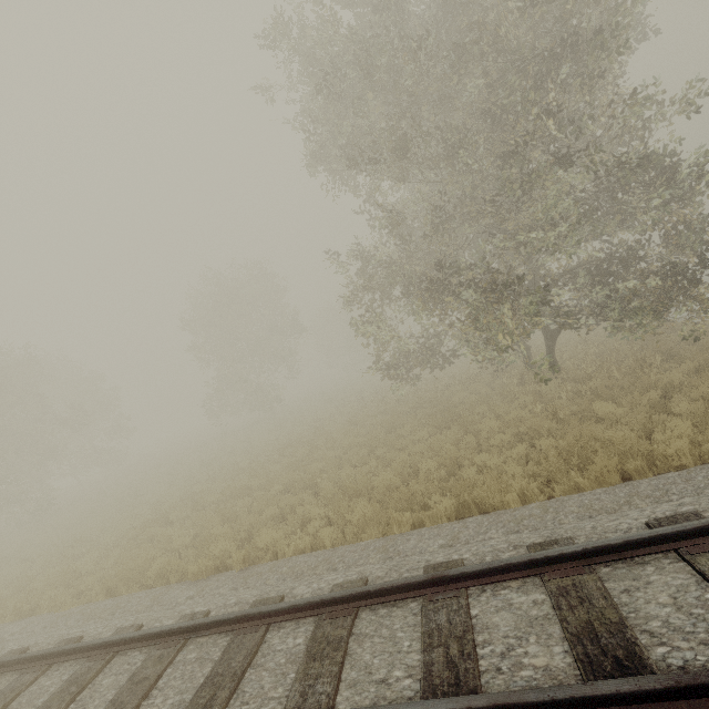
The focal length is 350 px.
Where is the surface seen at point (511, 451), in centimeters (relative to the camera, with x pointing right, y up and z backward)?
(380, -235, -859)

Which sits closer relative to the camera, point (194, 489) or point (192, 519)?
point (192, 519)

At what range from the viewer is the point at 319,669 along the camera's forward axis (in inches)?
152

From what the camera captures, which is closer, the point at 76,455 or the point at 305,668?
the point at 305,668

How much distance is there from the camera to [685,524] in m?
3.79

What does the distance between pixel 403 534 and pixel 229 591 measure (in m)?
3.36

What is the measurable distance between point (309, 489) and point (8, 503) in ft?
73.1

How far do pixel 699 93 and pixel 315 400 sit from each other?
104 feet

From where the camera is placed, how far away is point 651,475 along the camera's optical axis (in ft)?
19.4

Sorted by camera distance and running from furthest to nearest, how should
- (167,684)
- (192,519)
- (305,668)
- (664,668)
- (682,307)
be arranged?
(192,519), (682,307), (167,684), (305,668), (664,668)

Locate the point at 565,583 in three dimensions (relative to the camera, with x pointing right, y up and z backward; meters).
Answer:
(2.28, -2.47, -3.83)

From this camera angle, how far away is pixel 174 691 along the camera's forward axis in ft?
14.4

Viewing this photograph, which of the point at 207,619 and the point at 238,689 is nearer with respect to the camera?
the point at 238,689

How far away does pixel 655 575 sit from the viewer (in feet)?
11.8

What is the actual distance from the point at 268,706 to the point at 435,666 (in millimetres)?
1843

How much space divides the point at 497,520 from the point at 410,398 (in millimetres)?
13178

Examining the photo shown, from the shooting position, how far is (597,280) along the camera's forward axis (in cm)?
1171

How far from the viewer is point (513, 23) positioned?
8195 mm

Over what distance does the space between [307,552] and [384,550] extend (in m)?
2.14

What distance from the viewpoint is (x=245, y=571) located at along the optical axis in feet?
23.2

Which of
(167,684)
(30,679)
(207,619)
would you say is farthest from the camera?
(30,679)

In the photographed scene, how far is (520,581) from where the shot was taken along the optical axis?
4.14m

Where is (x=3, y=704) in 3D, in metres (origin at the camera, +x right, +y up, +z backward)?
(-5.21, -5.19, -5.27)
